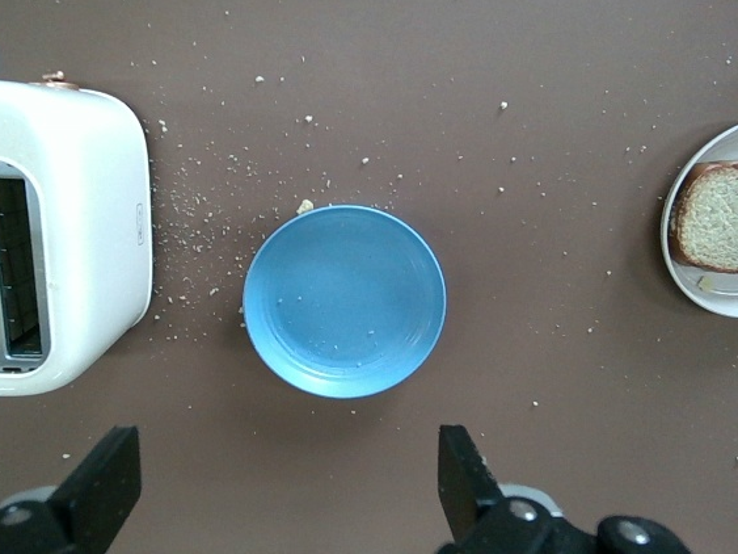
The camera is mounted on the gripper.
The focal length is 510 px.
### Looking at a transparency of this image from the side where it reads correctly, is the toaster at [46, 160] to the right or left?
Left.

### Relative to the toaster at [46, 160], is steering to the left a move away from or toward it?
Toward.

